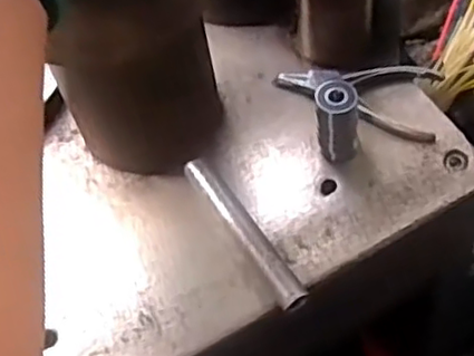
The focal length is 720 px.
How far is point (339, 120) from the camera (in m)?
0.532
